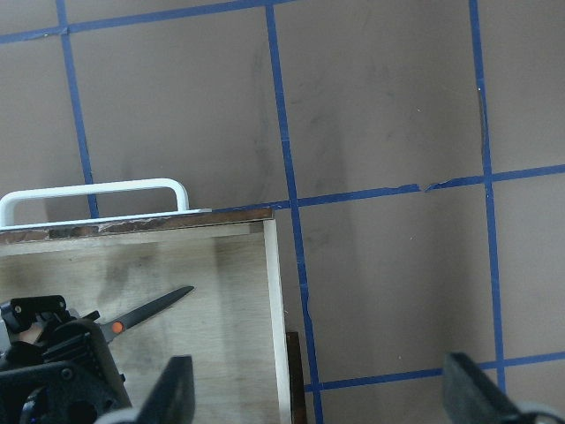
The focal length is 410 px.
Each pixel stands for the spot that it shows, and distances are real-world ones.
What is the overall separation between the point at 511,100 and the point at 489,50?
65mm

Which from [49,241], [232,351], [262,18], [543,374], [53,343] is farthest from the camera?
[543,374]

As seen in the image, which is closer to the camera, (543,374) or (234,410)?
(234,410)

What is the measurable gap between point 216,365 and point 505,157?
0.410 m

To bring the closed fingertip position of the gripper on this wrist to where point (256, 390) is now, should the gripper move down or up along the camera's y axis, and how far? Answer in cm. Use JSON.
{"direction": "down", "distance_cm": 10.9}

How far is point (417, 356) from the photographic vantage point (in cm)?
52.5

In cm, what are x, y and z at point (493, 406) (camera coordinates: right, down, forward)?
(5.6, 5.4, 11.0)

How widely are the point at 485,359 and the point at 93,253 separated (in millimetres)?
487

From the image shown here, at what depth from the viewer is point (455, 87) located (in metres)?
0.490

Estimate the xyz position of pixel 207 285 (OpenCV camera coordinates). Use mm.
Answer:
(-74, 71, 379)

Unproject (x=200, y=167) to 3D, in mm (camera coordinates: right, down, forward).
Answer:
(-106, -51, 499)

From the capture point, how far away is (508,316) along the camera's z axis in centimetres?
52.0

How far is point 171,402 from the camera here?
117mm

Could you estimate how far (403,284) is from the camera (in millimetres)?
515

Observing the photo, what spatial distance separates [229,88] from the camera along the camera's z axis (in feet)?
1.606

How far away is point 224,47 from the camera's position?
0.484 metres

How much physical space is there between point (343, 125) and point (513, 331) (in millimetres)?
341

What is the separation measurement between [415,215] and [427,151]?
0.079 meters

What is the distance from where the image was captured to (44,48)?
0.483 m

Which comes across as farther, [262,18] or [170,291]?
[262,18]

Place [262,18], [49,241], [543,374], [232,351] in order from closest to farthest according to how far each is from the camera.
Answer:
[49,241] < [232,351] < [262,18] < [543,374]

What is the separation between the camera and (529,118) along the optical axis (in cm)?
49.4

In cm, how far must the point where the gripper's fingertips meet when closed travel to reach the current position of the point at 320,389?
41.0

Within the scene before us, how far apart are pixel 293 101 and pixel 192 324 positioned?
0.917 feet

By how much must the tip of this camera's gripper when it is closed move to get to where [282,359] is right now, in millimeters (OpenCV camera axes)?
(-15, 72, 197)

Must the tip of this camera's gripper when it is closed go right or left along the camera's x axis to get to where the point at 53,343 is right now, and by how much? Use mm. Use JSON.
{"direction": "left", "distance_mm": 157}

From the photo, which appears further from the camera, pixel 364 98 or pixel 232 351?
pixel 364 98
